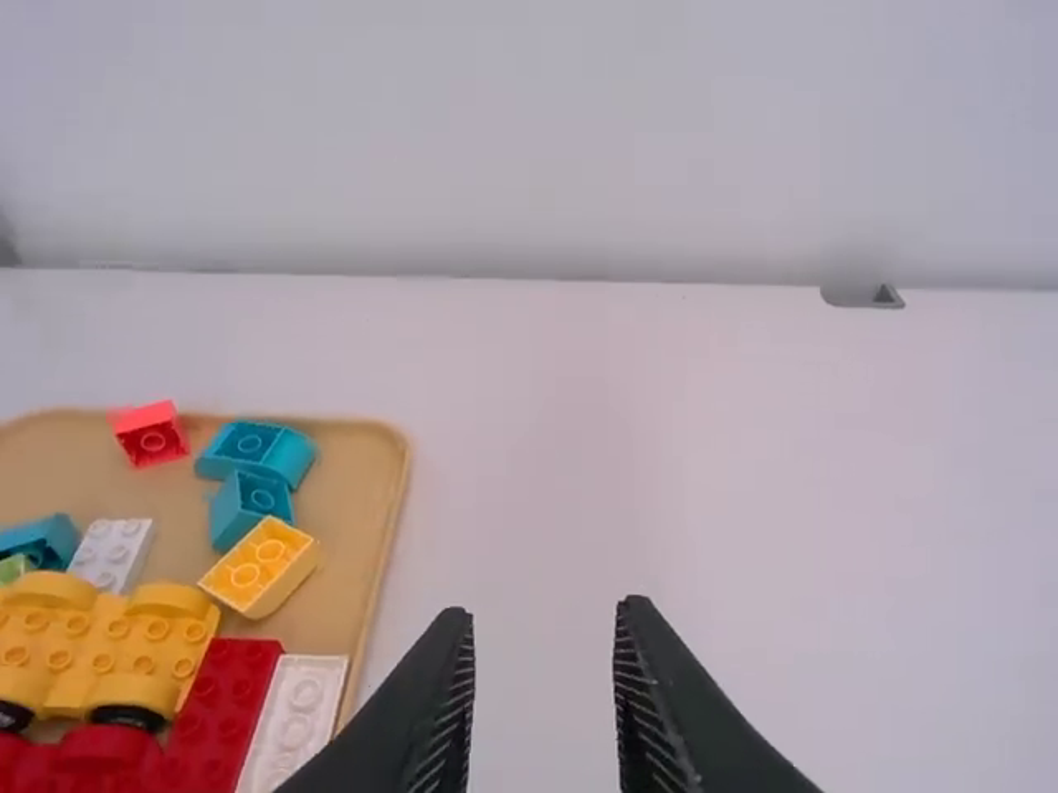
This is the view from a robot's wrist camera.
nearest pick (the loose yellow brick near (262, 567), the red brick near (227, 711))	red brick
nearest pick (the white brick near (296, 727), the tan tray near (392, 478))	white brick
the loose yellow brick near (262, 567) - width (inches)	1.9
